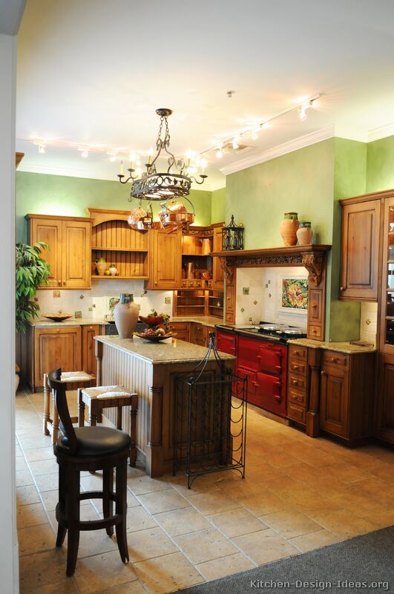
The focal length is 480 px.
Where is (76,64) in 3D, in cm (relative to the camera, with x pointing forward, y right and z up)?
(362, -91, 177)

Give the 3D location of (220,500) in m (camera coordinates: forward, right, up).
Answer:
(3.49, 0.17, -1.49)

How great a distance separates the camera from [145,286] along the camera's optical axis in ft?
25.8

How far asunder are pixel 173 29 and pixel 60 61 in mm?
995

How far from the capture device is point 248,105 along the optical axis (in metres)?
4.43

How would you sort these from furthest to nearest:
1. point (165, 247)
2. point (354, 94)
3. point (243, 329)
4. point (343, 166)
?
1. point (165, 247)
2. point (243, 329)
3. point (343, 166)
4. point (354, 94)

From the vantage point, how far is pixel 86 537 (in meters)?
2.97

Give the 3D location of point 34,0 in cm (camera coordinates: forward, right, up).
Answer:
(279, -95, 173)

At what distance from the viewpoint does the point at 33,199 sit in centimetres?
704

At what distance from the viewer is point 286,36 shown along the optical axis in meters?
3.20

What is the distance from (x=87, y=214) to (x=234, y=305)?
266 centimetres

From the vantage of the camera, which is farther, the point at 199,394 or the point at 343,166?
the point at 343,166

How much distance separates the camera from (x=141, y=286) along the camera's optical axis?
26.0 ft

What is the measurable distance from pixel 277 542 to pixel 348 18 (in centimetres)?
328

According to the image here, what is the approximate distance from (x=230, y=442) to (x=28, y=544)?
6.07 feet

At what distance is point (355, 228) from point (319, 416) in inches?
78.0

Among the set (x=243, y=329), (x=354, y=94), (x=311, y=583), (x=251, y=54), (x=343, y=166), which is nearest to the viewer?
(x=311, y=583)

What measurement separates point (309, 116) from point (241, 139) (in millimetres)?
958

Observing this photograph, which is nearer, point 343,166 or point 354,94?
point 354,94

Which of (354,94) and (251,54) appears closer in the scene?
(251,54)

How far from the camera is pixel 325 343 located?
5.03 metres

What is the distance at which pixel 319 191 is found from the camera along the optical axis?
5.24 metres

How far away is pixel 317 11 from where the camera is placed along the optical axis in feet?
9.52
